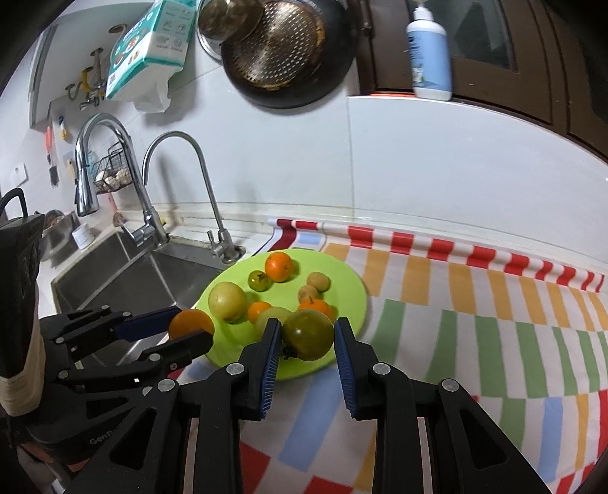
Check whether the distance from the camera to the green-brown tomato @ (309,333) is below 140 millimetres.
=> yes
Which is the far one, pixel (222,127) or pixel (111,323)?
=> pixel (222,127)
Is the distance from the camera to pixel (491,218) smaller than the distance from the camera to pixel (111,270)?
=> yes
Could you estimate how far pixel (404,267) is from the camera?
=> 339 millimetres
So how far is the green-brown tomato @ (309,333) from pixel (404,267)?
=> 272 millimetres
